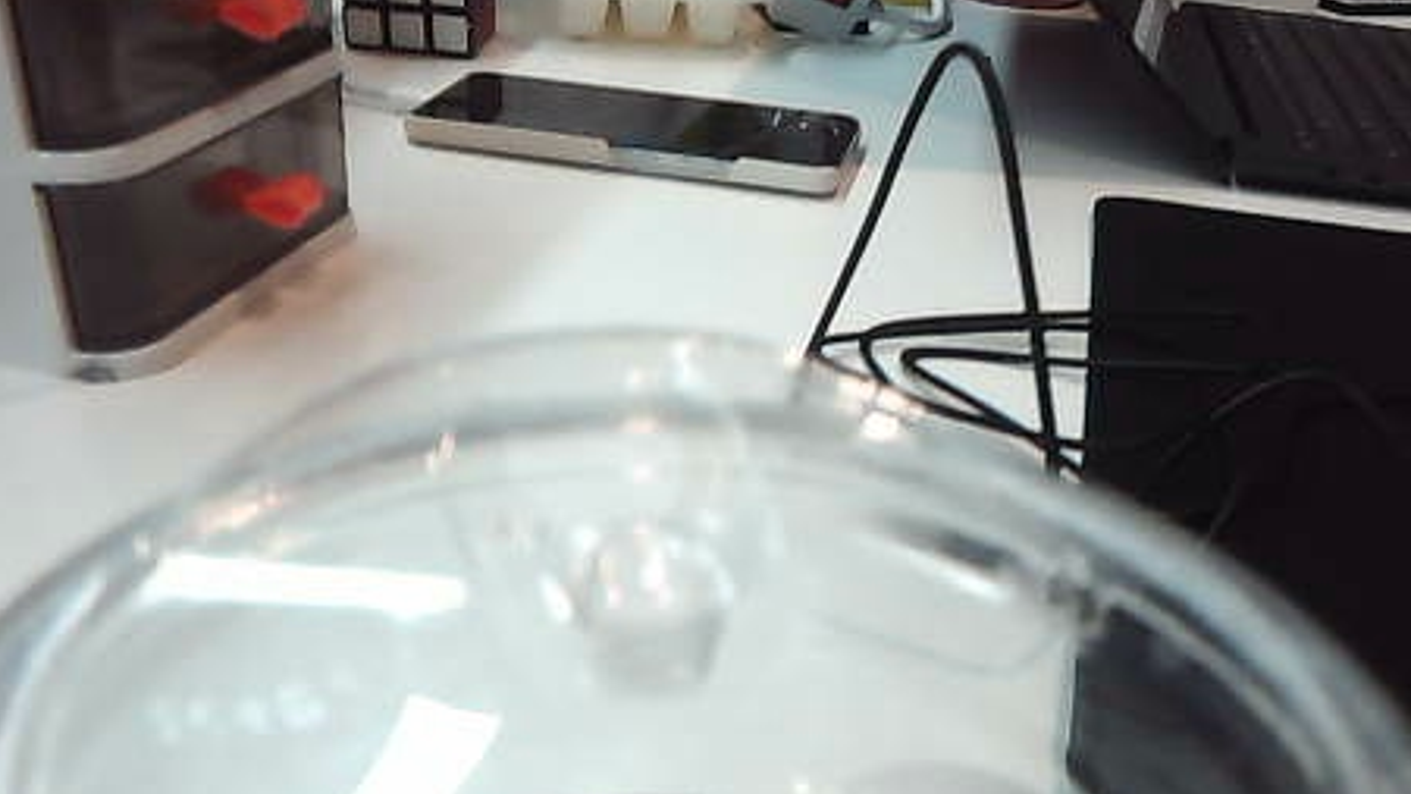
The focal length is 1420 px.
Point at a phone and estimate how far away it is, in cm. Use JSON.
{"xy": [766, 145], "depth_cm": 52.8}
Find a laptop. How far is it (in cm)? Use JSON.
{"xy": [1321, 105], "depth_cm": 62.4}
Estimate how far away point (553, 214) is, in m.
0.477
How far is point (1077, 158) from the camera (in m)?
0.575
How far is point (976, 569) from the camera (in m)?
0.310
